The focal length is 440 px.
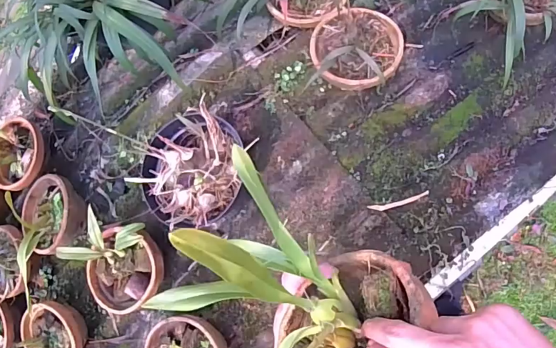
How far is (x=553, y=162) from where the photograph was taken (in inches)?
26.07

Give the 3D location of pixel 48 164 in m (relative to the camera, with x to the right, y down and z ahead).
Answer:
(-0.494, -0.047, 0.859)

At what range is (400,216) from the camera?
0.704 metres

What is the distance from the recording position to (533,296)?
1179 mm

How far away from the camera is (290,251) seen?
31.4 cm

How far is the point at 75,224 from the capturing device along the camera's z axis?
30.37 inches

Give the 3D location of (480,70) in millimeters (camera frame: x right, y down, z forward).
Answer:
(358, -208, 740)

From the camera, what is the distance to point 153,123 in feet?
2.731

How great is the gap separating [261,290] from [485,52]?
2.189 ft

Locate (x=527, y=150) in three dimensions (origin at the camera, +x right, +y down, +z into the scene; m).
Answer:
(0.430, -0.060, 0.688)

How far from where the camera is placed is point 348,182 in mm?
733

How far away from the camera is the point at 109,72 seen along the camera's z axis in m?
0.871

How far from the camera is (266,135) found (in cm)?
78.6
